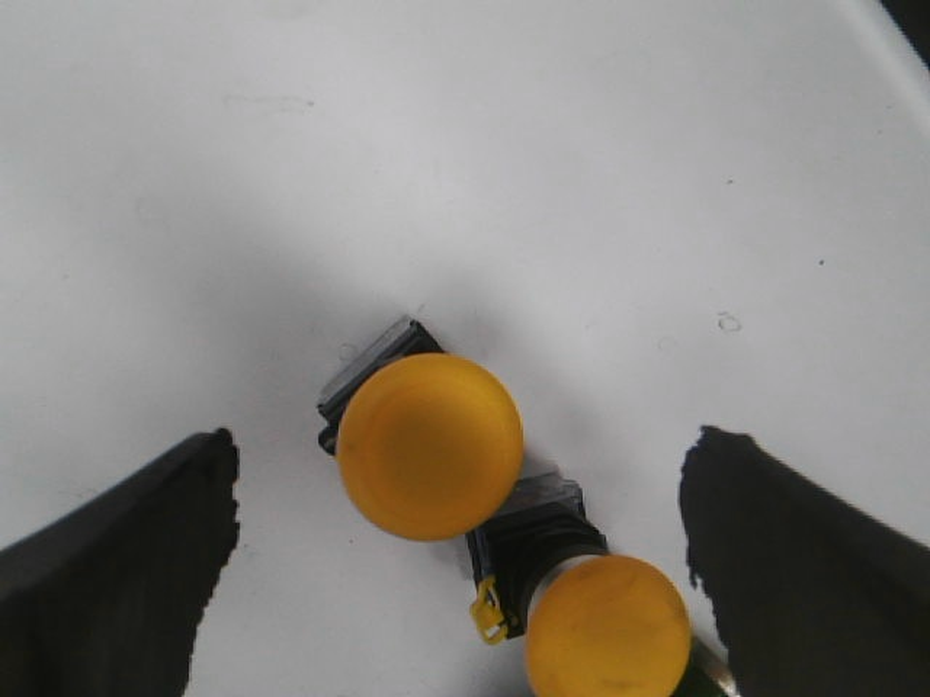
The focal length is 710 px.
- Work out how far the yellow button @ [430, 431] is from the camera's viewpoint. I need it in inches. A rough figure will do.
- 6 inches
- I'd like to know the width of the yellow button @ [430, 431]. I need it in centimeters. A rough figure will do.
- 4 centimeters
